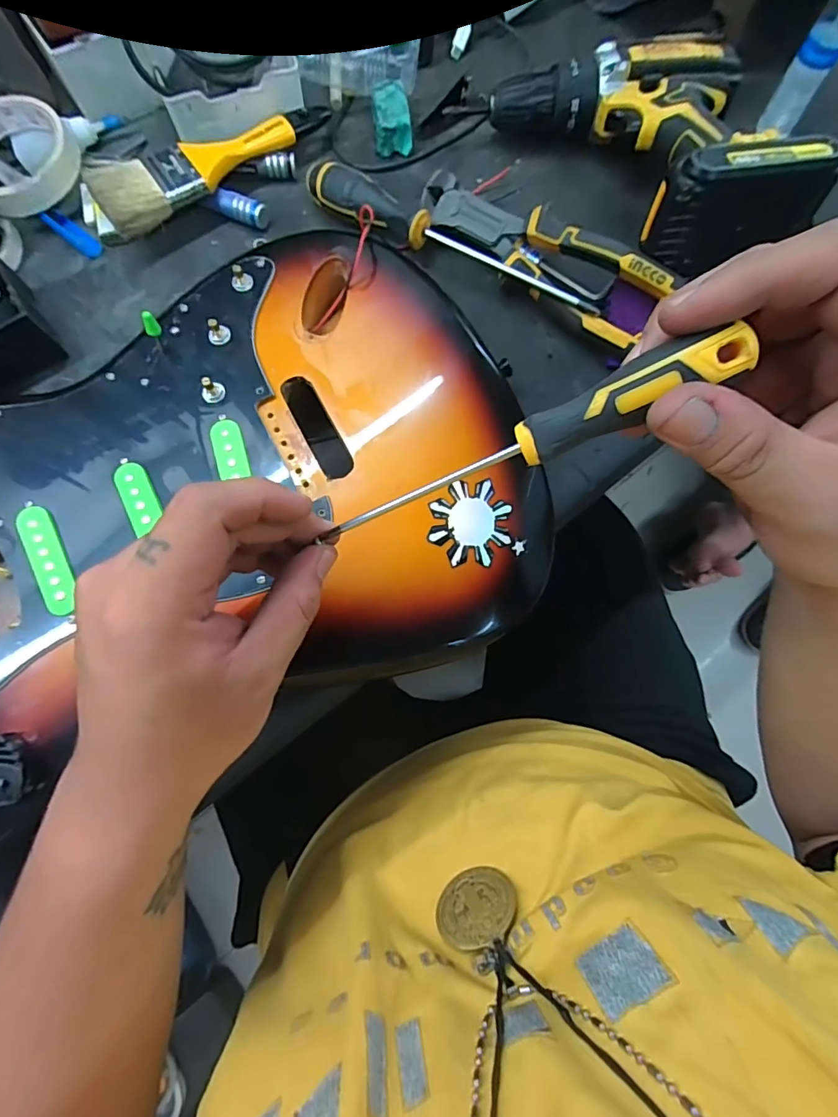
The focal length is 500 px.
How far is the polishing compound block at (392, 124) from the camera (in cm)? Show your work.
Edges: (389, 82), (395, 157)
True size: about 6.5 cm
Size in the image = sqrt((395 - 389)^2 + (157 - 82)^2) = 75 px
Depth = focal length * true size / size in the image = 500 * 6.5 / 75 = 43.3 cm
